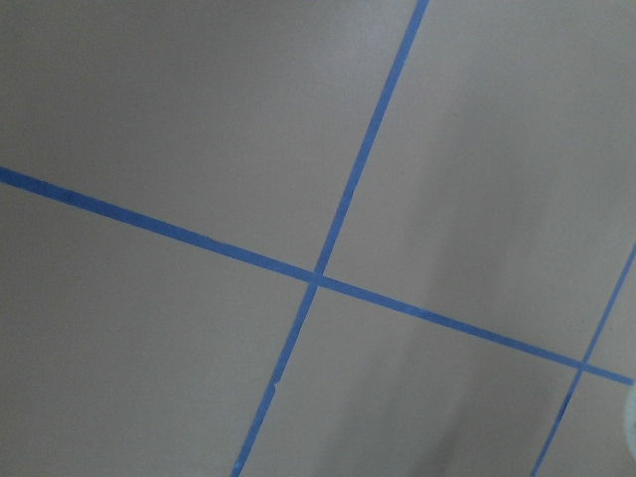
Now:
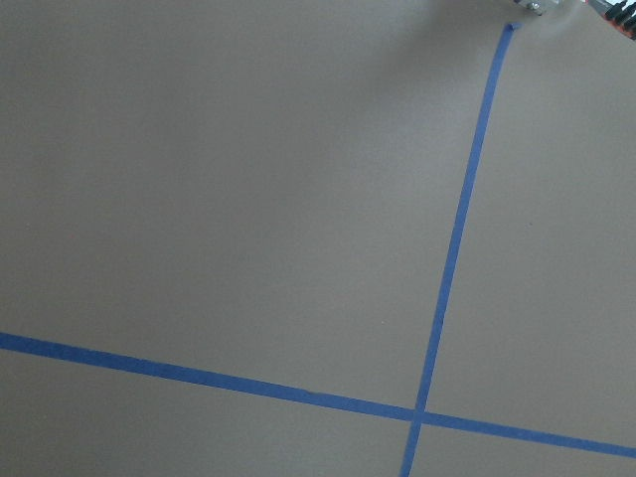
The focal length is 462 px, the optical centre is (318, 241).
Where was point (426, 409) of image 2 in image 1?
[324, 274]
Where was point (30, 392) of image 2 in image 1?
out of view
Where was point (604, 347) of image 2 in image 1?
[501, 245]
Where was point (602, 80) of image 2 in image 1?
out of view
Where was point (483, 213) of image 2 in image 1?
[409, 96]
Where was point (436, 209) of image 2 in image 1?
[363, 83]
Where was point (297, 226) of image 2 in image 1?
[216, 73]
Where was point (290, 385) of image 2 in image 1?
[194, 230]
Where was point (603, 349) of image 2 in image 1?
[499, 246]
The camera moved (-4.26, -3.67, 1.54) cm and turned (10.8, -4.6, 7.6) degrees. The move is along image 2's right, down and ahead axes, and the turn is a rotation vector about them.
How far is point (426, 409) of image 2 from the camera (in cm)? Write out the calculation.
In image 1: (324, 274)
Lens distortion: small
With the camera's turn undone = (324, 274) rotated by (-10.8, 4.6, -7.6) degrees = (372, 360)
Parallax in x = 372 − 426 = -54 px
Pixels from centre = 372 − 318 = 54 px
Depth = (focal length × move right − pixels from centre × move ahead) ÷ parallax = (462 × (-4.26) − 54 × 1.54) ÷ (-54) = (-1968.12 − 83.16) ÷ (-54) = -2051.28 ÷ (-54) = 38.0 cm
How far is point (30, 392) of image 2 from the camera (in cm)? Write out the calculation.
In image 1: out of view, so can't triangulate
Estimated depth ≈ 29.3 cm
